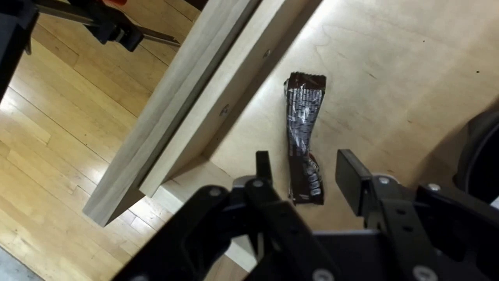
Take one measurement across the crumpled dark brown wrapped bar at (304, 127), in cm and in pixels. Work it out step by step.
Physical size: about 12.4 cm
Opposite edges: (303, 203), (305, 73)
Apparent size = sqrt((305 - 303)^2 + (203 - 73)^2) = 130 px
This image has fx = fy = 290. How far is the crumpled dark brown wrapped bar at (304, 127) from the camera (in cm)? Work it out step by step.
Distance from the camera = focal length * physical size / apparent size = 290 * 12.4 / 130 = 27.7 cm
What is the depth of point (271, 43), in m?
0.227
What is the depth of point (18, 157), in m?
1.191
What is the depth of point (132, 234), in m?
1.181
